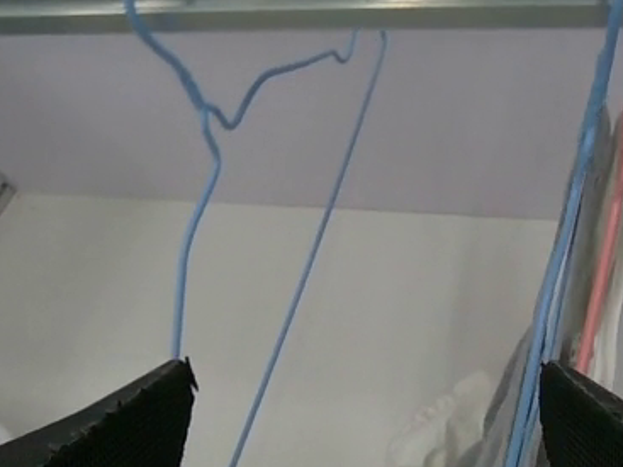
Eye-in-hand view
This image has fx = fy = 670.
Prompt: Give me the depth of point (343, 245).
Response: 79.9 centimetres.

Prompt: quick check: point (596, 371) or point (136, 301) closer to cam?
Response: Point (596, 371).

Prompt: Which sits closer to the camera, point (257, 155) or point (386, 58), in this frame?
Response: Point (386, 58).

